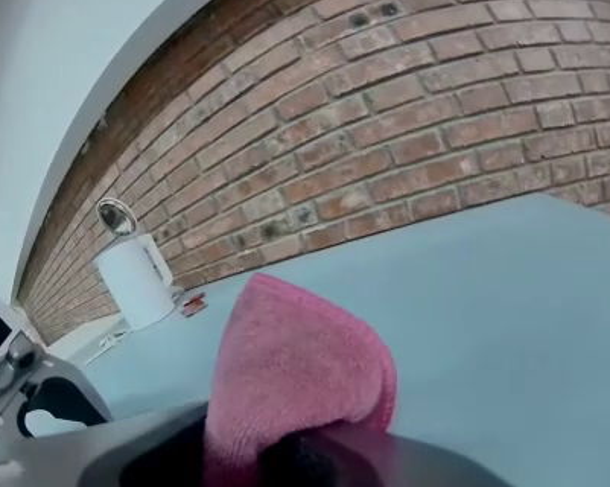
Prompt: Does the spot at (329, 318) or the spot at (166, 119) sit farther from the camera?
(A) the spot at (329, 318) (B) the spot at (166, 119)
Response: B

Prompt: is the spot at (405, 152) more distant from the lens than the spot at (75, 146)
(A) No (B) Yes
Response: A

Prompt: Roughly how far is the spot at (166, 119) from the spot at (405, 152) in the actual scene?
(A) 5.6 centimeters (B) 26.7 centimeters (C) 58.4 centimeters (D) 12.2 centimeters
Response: C

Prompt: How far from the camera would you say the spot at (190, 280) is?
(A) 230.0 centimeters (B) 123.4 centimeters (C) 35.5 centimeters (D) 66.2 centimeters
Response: D

